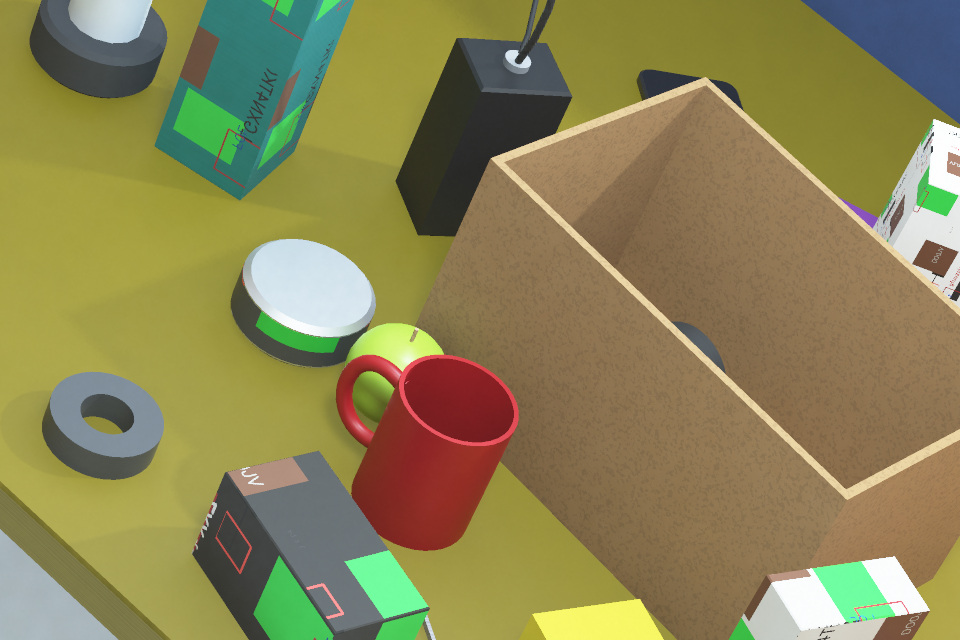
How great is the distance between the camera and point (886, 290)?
6.791 feet

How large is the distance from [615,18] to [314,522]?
27.22 inches

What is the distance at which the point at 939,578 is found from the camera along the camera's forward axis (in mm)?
2123

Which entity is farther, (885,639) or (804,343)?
(804,343)

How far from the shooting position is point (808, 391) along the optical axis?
2.138m

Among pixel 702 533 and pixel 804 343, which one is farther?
pixel 804 343

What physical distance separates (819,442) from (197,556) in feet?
1.452

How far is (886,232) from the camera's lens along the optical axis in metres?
2.159

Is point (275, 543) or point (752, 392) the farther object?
point (752, 392)

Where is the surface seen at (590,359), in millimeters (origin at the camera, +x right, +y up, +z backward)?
(65, -23, -1985)

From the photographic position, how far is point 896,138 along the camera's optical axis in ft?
8.066

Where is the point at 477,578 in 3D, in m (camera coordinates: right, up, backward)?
(-0.001, -0.151, -1.984)

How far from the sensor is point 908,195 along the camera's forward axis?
213.5 centimetres

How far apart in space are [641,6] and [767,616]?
0.761 meters

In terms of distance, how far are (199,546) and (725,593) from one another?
0.307 m

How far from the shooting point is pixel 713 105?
6.965 feet

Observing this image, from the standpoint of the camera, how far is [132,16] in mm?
2164
